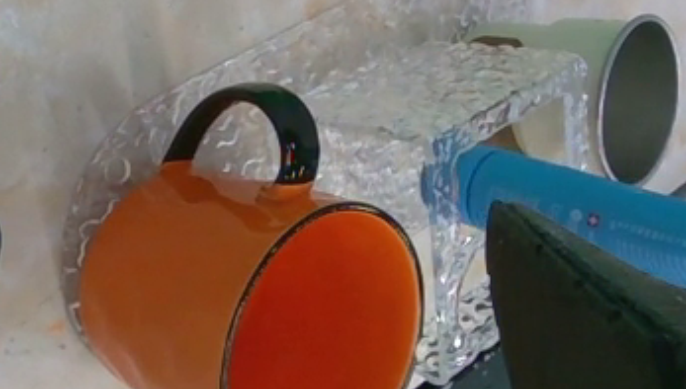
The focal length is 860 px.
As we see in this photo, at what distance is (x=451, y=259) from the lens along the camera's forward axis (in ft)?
1.01

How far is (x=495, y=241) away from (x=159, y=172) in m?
0.17

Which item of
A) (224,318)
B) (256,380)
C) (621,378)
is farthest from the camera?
(256,380)

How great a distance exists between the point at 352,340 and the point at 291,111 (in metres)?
0.09

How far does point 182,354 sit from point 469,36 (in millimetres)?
241

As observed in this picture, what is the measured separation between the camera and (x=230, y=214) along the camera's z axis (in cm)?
25.6

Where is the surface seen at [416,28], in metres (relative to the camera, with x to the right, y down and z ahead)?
(0.033, -0.078, 0.402)

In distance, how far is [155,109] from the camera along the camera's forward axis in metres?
0.31

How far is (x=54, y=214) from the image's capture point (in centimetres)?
28.5

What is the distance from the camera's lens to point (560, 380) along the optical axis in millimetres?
122

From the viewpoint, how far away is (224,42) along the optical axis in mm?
324

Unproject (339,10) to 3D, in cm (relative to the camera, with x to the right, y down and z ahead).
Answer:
(-0.2, -7.9, 36.5)

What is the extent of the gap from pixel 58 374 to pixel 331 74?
16.4 cm

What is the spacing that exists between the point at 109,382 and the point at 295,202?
117 millimetres

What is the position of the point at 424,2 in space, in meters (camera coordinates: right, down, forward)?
(0.037, -0.091, 0.404)

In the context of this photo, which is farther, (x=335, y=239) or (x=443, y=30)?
(x=443, y=30)

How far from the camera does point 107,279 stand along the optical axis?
277 mm

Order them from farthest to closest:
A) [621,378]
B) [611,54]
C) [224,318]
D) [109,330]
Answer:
[611,54] → [109,330] → [224,318] → [621,378]

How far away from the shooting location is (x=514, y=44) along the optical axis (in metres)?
0.40

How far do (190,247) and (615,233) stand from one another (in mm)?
129

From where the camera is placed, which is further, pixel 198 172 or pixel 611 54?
pixel 611 54

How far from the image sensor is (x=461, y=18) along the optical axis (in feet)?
1.40

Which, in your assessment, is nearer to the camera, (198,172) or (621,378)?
(621,378)
